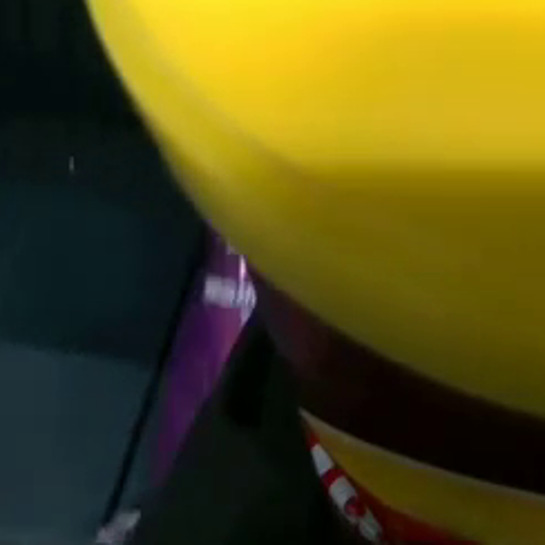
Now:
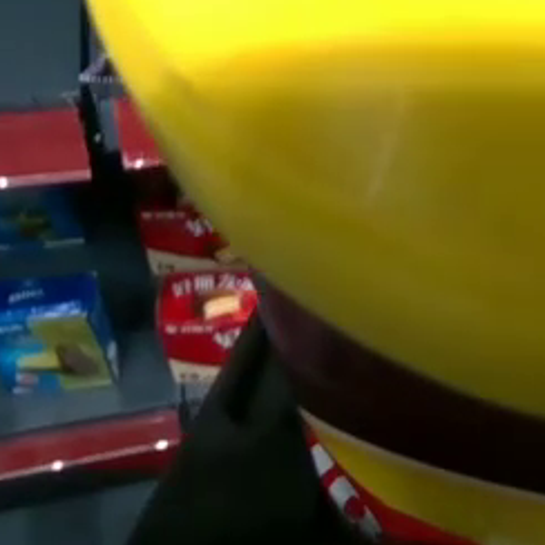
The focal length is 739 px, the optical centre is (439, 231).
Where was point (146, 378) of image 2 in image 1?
out of view
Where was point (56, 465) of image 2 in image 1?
out of view
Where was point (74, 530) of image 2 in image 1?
out of view
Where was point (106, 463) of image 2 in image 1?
out of view
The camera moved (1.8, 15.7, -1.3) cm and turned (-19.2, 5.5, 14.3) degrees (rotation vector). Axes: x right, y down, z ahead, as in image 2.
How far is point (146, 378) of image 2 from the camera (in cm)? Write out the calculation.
In image 1: out of view, so can't triangulate
Depth by eye ≈ 73.7 cm
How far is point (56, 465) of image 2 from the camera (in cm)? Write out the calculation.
In image 1: out of view, so can't triangulate
Depth by eye ≈ 72.1 cm
